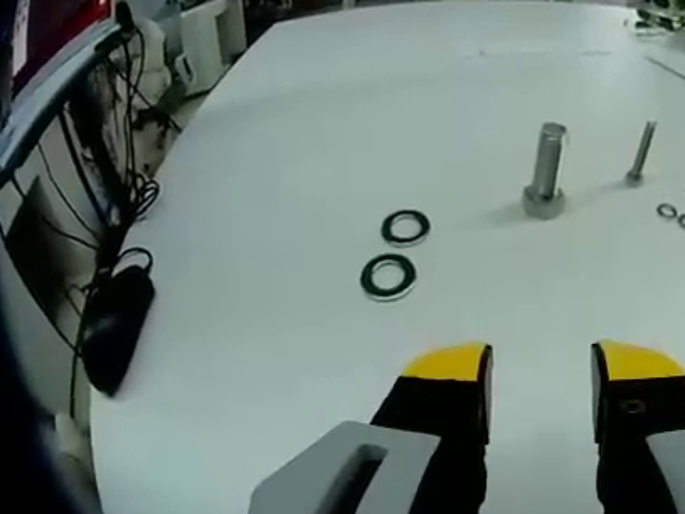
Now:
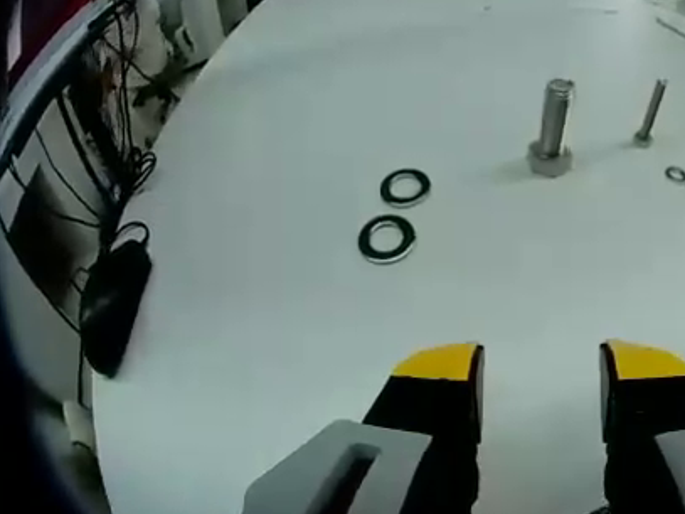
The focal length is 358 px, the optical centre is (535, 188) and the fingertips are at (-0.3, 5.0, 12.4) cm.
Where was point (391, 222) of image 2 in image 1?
[392, 261]
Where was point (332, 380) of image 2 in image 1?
[332, 407]
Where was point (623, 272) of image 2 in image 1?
[616, 306]
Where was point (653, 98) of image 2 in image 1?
[643, 139]
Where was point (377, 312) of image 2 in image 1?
[379, 346]
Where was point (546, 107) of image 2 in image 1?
[539, 151]
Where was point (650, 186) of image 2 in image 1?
[641, 223]
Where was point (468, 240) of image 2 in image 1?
[467, 279]
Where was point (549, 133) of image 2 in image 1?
[543, 177]
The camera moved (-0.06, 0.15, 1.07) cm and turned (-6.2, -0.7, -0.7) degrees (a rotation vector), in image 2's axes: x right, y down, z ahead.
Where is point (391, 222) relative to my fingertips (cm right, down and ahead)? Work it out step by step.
Match in image 1: (392, 261)
Lens distortion: small
Without the rotation = (392, 261) rotated by (6.2, 0.7, 0.7) degrees = (399, 219)
Disparity in x = 399 - 391 = 8 px, too small to triangulate
Depth by eye ~ 21.1 cm
Right of the camera ~ -9.1 cm
Down from the camera ~ 2.2 cm
Offset = (right, down, depth) - fingertips = (-9.1, 2.2, 21.1) - (-0.3, 5.0, 12.4) = (-8.8, -2.8, 8.7) cm
Would the fingertips close on that exact spot? no
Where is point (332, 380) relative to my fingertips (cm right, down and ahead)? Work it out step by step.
Match in image 1: (332, 407)
Lens distortion: too large to triangulate
Depth by eye ~ 13.7 cm
Right of the camera ~ -10.1 cm
Down from the camera ~ 9.5 cm
Offset = (right, down, depth) - fingertips = (-10.1, 9.5, 13.7) - (-0.3, 5.0, 12.4) = (-9.8, 4.5, 1.3) cm
Would the fingertips close on that exact spot? no
